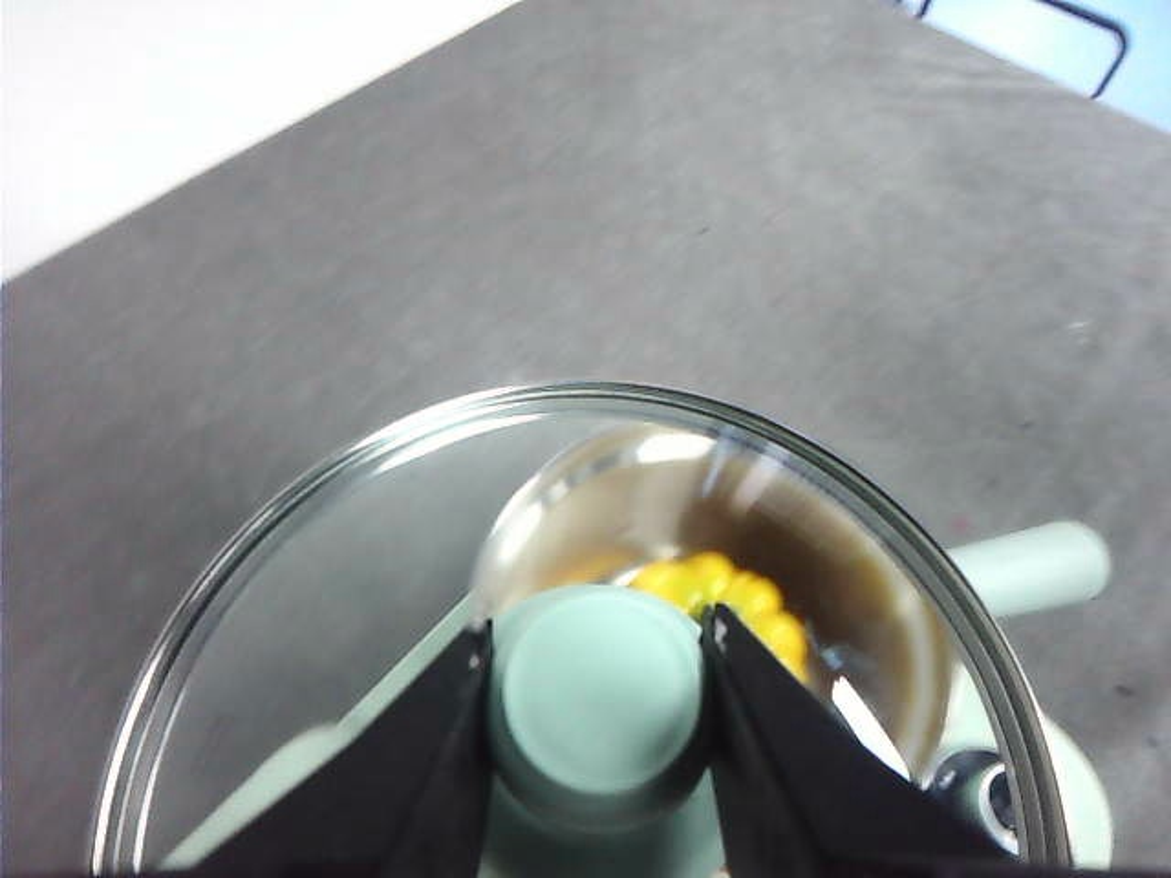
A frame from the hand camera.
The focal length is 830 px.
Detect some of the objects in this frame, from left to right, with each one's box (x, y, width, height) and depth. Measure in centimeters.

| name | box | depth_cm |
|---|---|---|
| metal bowl | [474, 426, 483, 348] | 17.3 |
| yellow toy corn | [631, 551, 178, 131] | 16.8 |

